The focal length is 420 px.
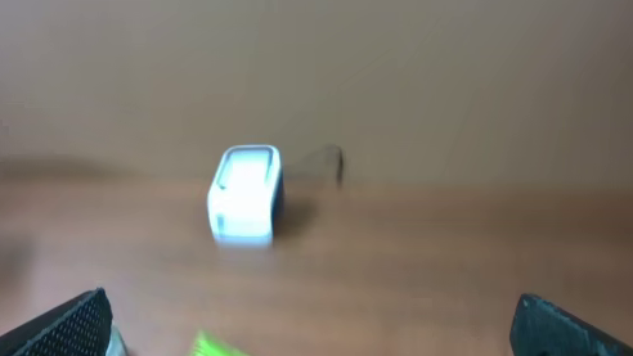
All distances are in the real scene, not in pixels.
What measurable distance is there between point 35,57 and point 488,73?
0.751 m

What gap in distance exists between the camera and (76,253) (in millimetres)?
598

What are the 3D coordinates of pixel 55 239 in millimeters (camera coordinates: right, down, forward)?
(-399, 95, 636)

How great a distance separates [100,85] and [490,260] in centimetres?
67.3

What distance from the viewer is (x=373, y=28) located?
0.576m

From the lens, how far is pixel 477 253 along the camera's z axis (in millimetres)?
513

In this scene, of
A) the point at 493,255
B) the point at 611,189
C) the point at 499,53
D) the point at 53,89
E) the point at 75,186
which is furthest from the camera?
the point at 75,186

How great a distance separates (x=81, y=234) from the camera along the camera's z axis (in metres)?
0.643

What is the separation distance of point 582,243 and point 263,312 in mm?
391

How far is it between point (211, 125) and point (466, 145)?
413 millimetres

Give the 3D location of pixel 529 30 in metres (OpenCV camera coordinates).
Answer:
(0.278, -0.193, 0.536)

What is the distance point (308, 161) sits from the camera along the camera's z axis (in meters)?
0.698

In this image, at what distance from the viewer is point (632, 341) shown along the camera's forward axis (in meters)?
0.385

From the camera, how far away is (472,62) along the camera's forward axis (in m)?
0.569

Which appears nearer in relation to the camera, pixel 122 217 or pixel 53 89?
pixel 122 217

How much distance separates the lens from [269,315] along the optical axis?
1.501 feet

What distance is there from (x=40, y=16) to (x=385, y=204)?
0.649m

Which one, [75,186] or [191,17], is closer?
[191,17]

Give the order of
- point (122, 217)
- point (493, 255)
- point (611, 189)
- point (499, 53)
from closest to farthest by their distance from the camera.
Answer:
point (493, 255) < point (499, 53) < point (611, 189) < point (122, 217)

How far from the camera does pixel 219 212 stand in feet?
1.849

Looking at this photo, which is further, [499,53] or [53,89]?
[53,89]

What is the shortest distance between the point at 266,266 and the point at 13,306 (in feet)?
1.024

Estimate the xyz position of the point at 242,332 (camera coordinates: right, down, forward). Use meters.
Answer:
(-0.077, 0.160, 0.439)
